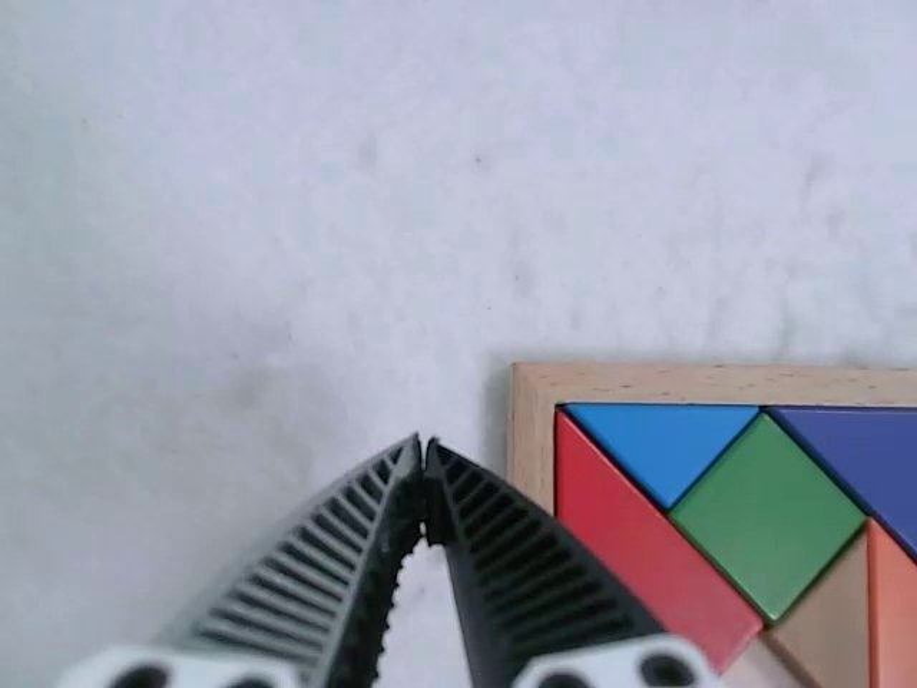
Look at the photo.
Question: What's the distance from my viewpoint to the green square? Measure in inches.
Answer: 5.9

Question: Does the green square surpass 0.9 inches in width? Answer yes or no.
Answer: Yes.

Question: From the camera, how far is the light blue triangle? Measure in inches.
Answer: 5.9

